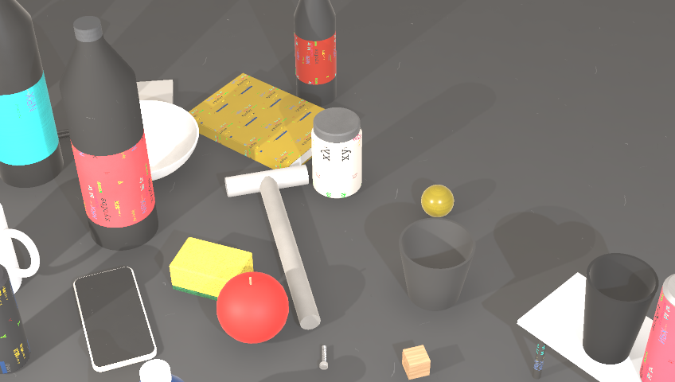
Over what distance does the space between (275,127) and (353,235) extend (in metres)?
0.232

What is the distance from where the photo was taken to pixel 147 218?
137.6cm

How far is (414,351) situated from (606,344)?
22.0 cm

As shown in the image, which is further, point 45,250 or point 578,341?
point 45,250

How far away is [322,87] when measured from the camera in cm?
159.2

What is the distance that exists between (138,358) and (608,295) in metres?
0.527

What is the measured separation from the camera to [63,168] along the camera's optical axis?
1.509 m

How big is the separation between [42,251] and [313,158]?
0.367 metres

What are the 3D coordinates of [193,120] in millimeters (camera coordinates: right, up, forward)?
(-200, 98, 1516)

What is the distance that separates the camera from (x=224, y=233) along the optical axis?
1406mm

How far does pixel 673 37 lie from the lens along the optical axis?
5.730ft

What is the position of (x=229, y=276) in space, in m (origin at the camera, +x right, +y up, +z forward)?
(-0.128, -0.102, 1.290)

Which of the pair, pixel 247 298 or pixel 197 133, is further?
pixel 197 133

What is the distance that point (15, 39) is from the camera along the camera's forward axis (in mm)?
1337

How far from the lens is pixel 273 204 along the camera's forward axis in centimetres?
141.1

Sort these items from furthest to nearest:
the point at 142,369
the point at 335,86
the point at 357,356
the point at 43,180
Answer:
1. the point at 335,86
2. the point at 43,180
3. the point at 357,356
4. the point at 142,369

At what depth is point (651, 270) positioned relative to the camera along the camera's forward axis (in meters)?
1.093
